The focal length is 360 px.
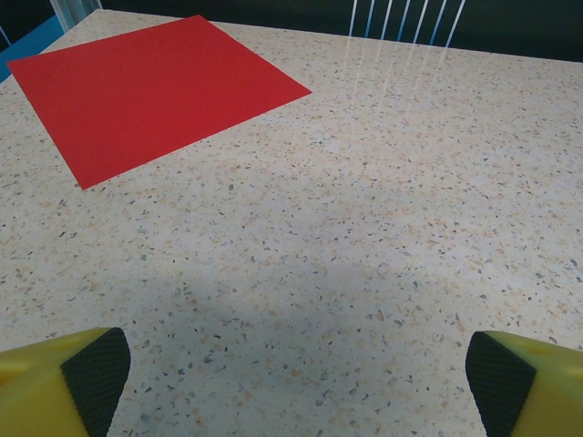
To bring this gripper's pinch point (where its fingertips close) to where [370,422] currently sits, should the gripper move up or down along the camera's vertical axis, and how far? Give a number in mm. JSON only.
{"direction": "down", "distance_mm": 53}

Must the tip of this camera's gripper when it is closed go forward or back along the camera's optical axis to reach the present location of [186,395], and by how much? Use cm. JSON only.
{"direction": "forward", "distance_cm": 6.0}

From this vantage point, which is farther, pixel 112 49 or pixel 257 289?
pixel 112 49

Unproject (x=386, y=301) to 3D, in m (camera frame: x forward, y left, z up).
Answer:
(0.186, -0.050, -0.044)

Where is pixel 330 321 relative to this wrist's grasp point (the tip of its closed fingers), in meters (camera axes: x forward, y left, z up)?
(0.084, -0.018, -0.018)

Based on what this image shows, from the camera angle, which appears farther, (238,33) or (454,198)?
(238,33)

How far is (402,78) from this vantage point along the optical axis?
33.3 centimetres

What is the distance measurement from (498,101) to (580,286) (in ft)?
0.612

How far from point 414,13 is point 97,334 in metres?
0.431

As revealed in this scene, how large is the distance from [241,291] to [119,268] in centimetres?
6.9

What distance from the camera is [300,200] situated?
0.746ft

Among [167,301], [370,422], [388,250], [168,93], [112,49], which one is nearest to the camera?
[370,422]

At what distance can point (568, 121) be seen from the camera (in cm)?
29.9

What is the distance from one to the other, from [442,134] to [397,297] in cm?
15.6

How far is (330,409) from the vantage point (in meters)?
0.152

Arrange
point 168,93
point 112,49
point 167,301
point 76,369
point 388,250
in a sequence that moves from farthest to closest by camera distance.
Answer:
1. point 112,49
2. point 168,93
3. point 388,250
4. point 167,301
5. point 76,369

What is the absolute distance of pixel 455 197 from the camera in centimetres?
23.5

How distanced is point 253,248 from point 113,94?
0.197 meters

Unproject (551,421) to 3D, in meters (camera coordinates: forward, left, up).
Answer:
(0.064, -0.047, -0.037)

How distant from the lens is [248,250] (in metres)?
0.202

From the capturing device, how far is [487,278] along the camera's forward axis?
0.197 m

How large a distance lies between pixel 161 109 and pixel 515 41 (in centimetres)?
38.5

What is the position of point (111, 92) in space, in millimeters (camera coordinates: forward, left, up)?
(296, 151, 106)

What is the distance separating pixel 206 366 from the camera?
0.528 ft

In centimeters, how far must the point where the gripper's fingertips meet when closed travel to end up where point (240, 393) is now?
7.8

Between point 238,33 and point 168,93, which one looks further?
point 238,33

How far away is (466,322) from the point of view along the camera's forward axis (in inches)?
7.07
